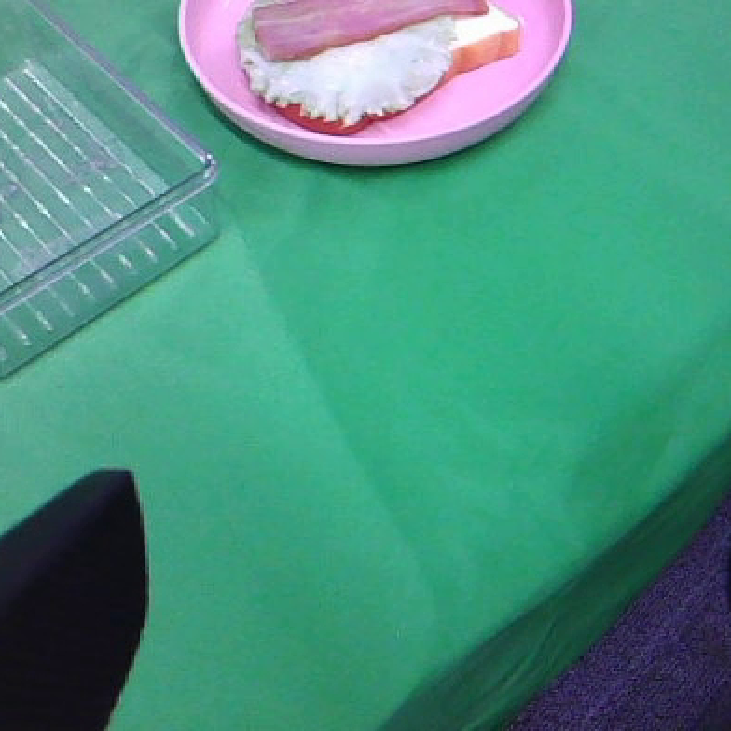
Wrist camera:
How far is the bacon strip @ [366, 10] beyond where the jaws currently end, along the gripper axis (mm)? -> Around 412 millimetres
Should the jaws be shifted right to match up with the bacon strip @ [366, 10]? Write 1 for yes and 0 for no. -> 0
